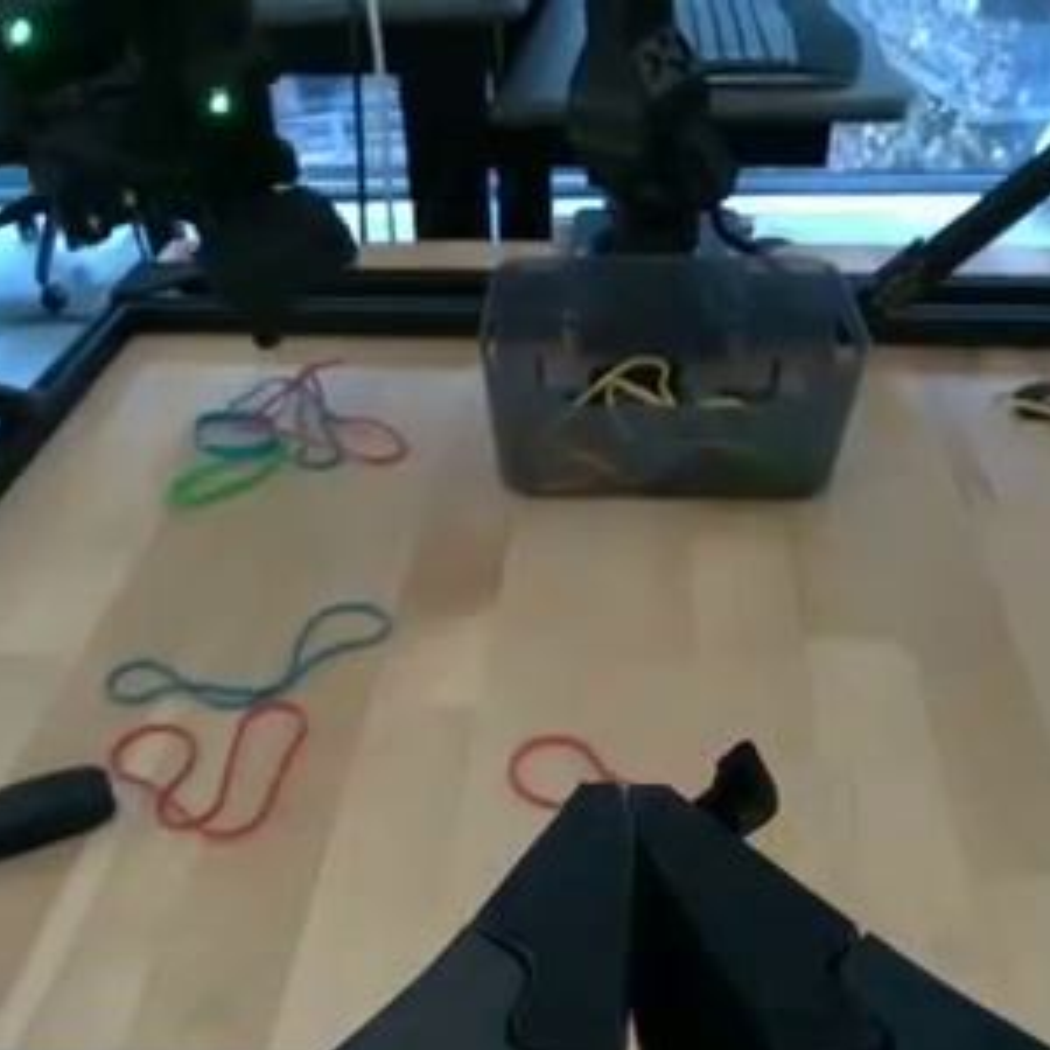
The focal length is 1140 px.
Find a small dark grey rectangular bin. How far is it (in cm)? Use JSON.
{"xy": [729, 337], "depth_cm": 67.1}
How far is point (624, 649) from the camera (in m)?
0.510
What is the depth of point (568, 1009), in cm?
6.4
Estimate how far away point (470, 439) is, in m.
0.658
